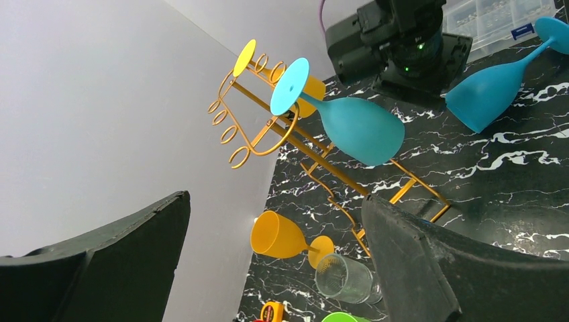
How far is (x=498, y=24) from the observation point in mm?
508

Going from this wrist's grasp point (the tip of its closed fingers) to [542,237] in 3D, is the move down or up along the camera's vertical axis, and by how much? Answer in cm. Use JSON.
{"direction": "down", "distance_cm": 7.9}

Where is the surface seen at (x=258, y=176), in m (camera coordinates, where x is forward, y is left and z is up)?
(0.903, 0.064, -0.040)

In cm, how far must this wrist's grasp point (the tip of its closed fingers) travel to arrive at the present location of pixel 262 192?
75.9

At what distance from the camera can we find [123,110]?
0.69 meters

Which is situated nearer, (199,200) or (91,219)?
(91,219)

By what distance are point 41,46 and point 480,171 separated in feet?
2.88

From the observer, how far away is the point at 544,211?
38.4 centimetres

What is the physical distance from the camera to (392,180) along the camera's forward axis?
22.95 inches

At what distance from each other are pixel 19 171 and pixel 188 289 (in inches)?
17.11

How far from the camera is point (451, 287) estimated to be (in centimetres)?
7.3

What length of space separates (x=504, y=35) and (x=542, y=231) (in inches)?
13.13

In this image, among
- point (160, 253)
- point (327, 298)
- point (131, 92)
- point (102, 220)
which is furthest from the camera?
point (131, 92)

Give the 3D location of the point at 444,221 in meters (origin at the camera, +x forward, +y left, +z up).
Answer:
(0.475, -0.273, -0.095)

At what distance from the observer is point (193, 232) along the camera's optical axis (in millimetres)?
743

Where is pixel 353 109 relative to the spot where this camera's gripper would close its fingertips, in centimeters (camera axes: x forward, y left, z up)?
(22.3, -9.7, 8.7)

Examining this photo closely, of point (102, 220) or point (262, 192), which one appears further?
point (262, 192)

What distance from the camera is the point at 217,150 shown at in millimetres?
827

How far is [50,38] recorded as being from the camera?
61.6cm

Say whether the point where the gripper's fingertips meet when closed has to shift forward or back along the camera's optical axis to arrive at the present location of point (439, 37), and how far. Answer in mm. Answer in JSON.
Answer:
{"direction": "forward", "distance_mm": 167}

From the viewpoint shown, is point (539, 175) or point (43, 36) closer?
point (539, 175)

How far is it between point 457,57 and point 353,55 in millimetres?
164

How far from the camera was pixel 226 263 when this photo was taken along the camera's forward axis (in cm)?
78.5

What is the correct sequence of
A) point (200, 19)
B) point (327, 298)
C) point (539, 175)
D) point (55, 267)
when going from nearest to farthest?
point (55, 267)
point (539, 175)
point (327, 298)
point (200, 19)

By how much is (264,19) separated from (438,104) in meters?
0.54

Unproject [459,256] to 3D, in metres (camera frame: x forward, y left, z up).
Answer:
(0.071, -0.045, -0.023)

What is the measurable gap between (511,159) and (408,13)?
0.32 m
